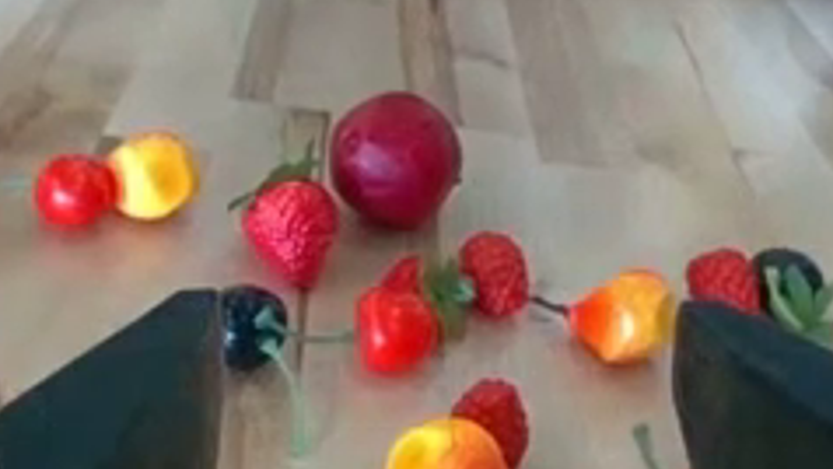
Could you tell me whether the fruit would fit into a gap 0.022 m wide?
No

Let me know the depth of the fruit. Give it in meters.
0.40

